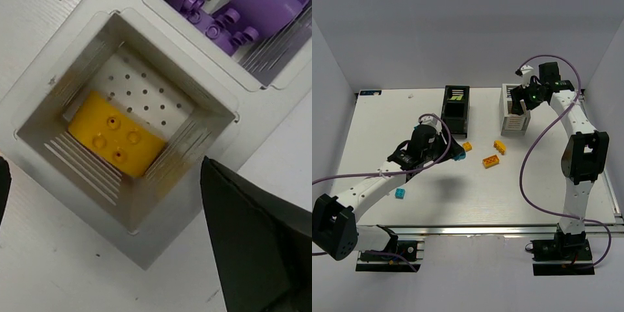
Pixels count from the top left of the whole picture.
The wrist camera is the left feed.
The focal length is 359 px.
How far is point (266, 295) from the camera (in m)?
0.084
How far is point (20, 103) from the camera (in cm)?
16.8
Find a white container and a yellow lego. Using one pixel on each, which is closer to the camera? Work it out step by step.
White container: at (48, 96), depth ≈ 17.1 cm
Yellow lego: at (115, 142), depth ≈ 23.5 cm
Comparison: 17.1 < 23.5
Answer: white container
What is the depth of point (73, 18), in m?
0.163
